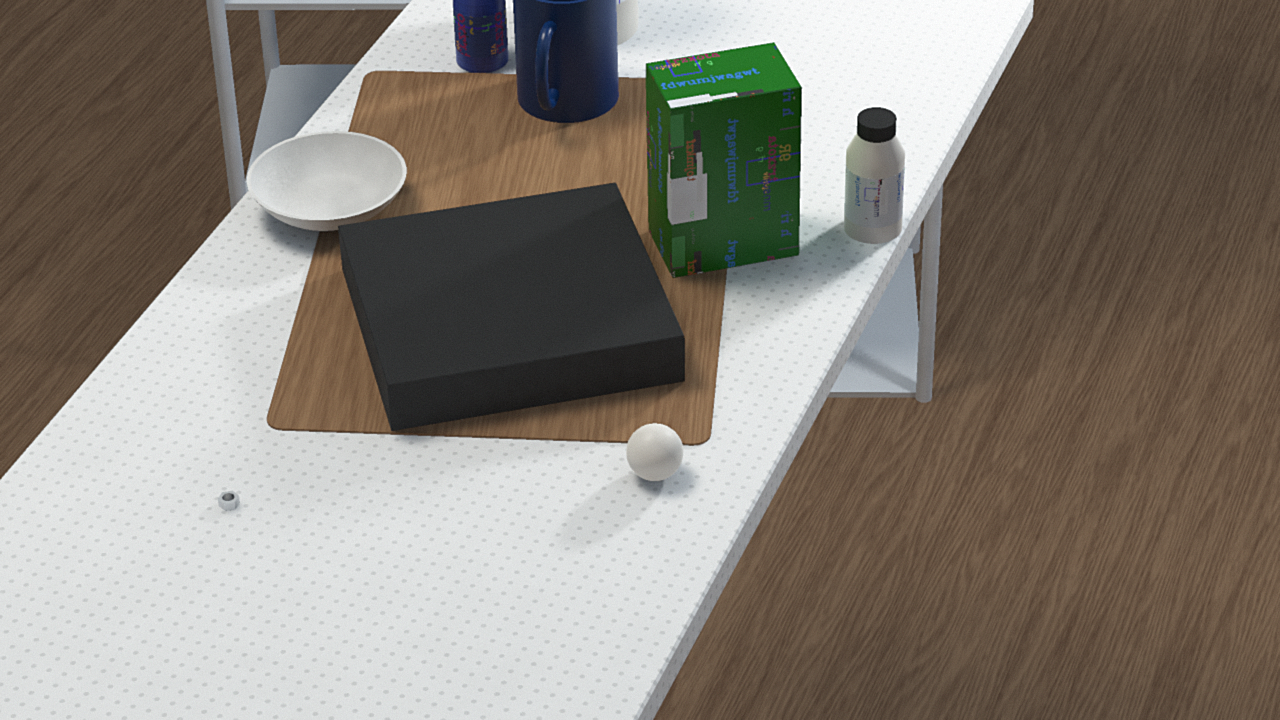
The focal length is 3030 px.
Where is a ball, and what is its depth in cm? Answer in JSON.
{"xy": [654, 452], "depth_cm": 208.1}
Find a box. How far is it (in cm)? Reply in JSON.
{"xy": [723, 158], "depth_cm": 224.1}
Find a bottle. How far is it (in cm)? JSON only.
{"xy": [874, 178], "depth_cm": 229.3}
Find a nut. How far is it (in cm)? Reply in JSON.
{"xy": [228, 500], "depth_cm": 209.8}
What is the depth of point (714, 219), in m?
2.272
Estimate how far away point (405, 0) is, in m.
3.373
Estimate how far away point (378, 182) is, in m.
2.387
